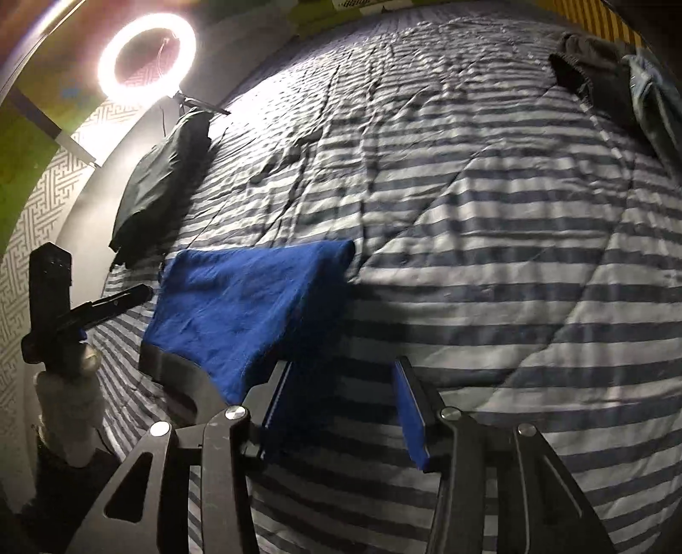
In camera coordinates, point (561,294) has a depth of 0.100 m.
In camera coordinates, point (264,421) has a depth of 0.074 m.
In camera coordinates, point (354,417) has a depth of 0.130 m.
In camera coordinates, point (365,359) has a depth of 0.139 m.
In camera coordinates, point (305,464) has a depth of 0.130 m.
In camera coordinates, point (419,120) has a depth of 0.190 m.
